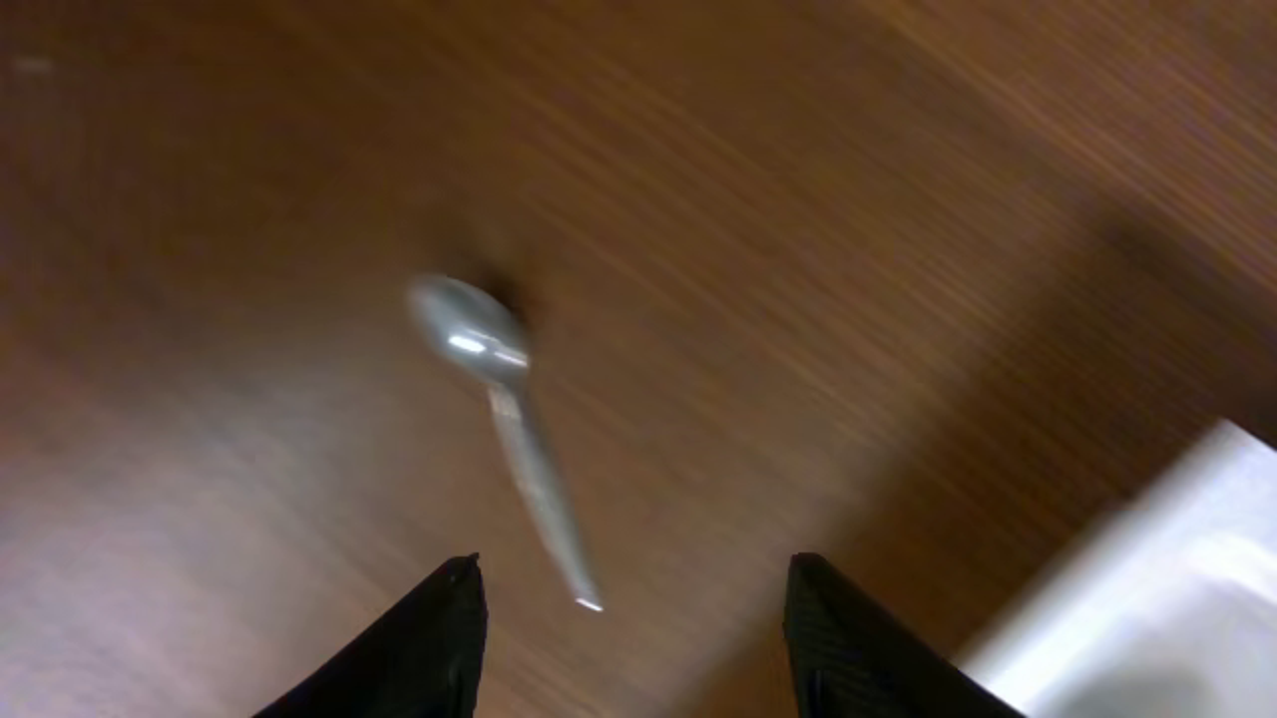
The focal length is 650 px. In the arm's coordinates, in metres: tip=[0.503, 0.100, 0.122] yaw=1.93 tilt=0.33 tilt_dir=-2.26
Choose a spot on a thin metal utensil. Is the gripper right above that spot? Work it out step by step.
Thin metal utensil: at (471, 328)
Going straight down, the gripper lands at: (701, 397)
Offset right in the picture: about -0.079 m
Offset up in the picture: about 0.022 m
Picture right, in the arm's axes = (cos(yaw), sin(yaw)) = (cos(1.93), sin(1.93)) = (-0.352, 0.936)
Picture up, in the arm's axes = (-sin(yaw), cos(yaw)) = (-0.936, -0.352)
Move = offset right * picture right + offset up * picture up = -0.079 * (-0.352, 0.936) + 0.022 * (-0.936, -0.352) = (0.007, -0.082) m
Target = tip + move = (0.503, 0.100) + (0.007, -0.082) = (0.510, 0.018) m
Distance to move = sqrt(0.007^2 + (-0.082)^2) = 0.082 m
Lined up (within 0.02 m)? 0.082 >= 0.02, so no
